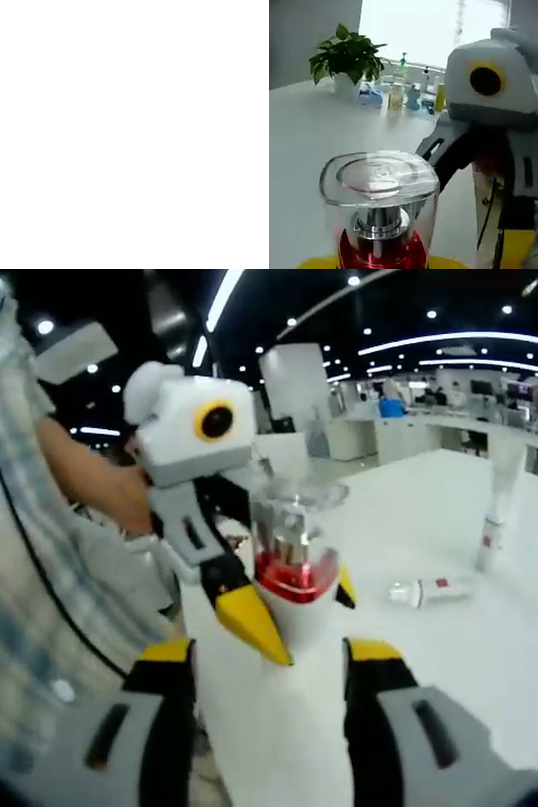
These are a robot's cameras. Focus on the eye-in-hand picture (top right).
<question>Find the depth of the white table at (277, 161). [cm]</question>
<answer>37 centimeters</answer>
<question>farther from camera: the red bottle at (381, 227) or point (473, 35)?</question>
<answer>point (473, 35)</answer>
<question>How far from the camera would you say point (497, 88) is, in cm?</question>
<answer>12 centimeters</answer>
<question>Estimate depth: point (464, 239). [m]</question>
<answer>0.27 meters</answer>
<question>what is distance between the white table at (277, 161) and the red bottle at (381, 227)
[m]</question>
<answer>0.41 meters</answer>
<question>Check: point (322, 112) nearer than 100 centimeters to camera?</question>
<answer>yes</answer>
